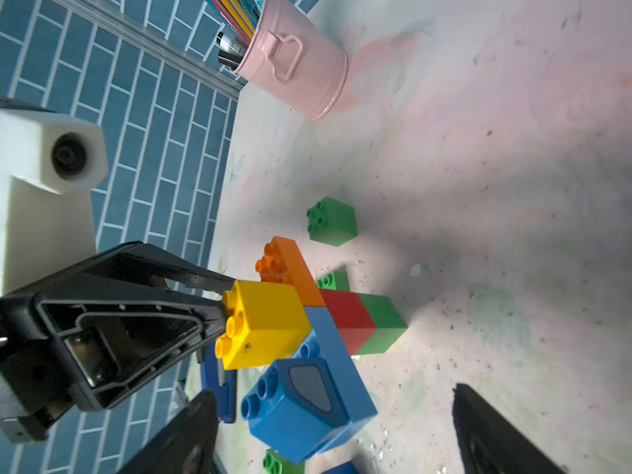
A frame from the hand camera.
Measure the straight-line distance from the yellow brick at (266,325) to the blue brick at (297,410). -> 4.0 centimetres.
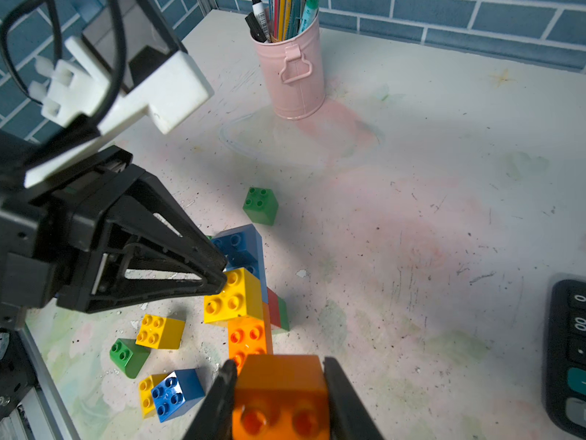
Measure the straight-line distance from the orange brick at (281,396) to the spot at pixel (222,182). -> 36.0 centimetres.
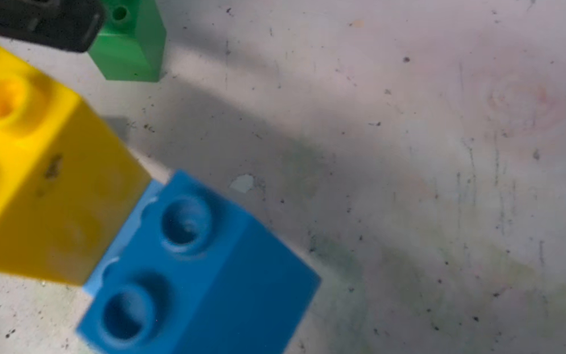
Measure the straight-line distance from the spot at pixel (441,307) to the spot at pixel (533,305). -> 3.8 centimetres.
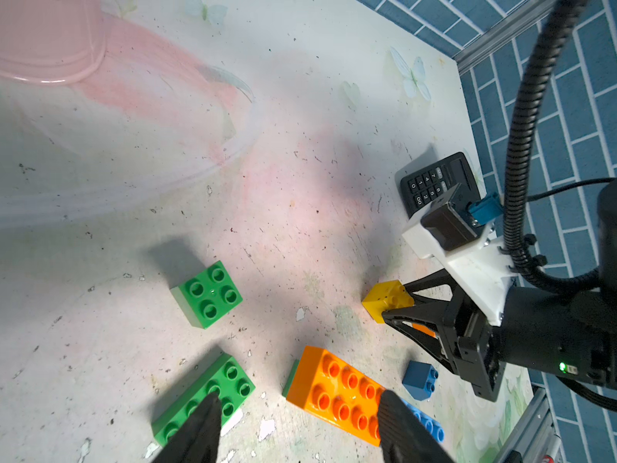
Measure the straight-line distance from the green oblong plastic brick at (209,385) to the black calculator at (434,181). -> 39.4 centimetres.
